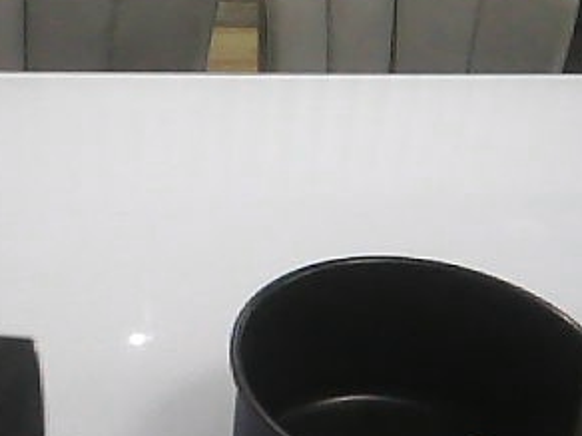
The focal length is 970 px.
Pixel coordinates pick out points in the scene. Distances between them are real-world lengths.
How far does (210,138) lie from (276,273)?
0.215m

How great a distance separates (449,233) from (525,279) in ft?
0.234

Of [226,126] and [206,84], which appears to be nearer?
[226,126]

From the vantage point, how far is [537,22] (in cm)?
140.0

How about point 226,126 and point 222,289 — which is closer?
point 222,289

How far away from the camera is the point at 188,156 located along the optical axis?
2.575 ft

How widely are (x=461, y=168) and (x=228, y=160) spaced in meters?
0.197

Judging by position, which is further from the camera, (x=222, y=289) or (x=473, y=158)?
(x=473, y=158)

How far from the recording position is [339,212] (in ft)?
2.394

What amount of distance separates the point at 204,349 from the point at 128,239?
133 millimetres

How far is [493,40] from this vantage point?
1436 mm

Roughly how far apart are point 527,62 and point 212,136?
743 mm

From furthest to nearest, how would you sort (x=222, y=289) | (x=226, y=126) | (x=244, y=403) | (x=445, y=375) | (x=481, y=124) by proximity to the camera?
(x=481, y=124) > (x=226, y=126) > (x=222, y=289) > (x=445, y=375) > (x=244, y=403)

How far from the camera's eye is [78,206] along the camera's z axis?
2.281 feet

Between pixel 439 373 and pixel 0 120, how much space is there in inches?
18.29

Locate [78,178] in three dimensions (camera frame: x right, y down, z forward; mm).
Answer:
(-159, -30, 735)

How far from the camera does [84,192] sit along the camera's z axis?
71.4cm

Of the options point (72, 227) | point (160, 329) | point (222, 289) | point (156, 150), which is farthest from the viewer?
point (156, 150)

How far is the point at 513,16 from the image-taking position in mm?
1413

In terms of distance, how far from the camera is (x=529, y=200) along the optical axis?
30.69 inches

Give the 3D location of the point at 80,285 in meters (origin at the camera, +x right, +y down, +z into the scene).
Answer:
(-0.129, 0.041, 0.606)

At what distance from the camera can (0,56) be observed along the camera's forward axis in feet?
4.413

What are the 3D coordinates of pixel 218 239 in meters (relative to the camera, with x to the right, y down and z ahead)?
(-0.050, 0.015, 0.673)
